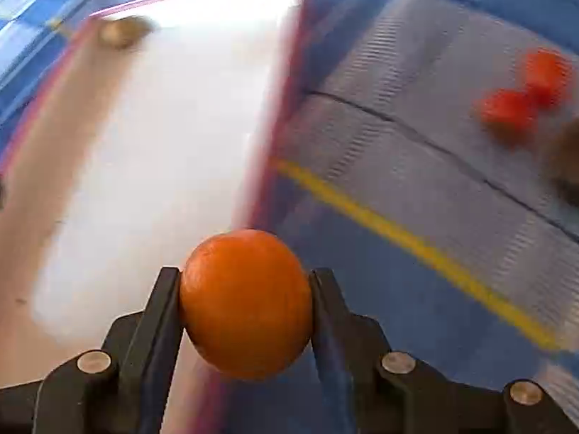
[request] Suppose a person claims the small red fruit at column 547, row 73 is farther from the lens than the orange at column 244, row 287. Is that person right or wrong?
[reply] Right.
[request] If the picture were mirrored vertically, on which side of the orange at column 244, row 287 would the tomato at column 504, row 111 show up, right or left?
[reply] Right.
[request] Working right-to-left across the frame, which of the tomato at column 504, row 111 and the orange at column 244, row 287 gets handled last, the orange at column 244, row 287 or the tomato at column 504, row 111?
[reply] The orange.
